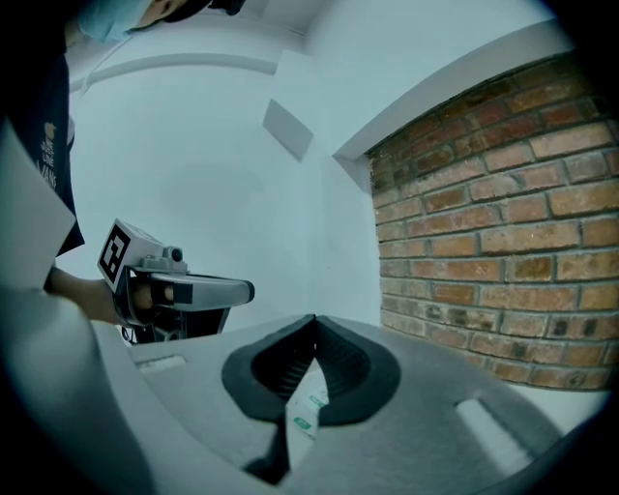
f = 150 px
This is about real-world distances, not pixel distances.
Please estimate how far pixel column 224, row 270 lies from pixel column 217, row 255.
About 5.4 cm
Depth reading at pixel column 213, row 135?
About 42.6 cm
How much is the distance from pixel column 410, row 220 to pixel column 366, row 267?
About 20.1 cm
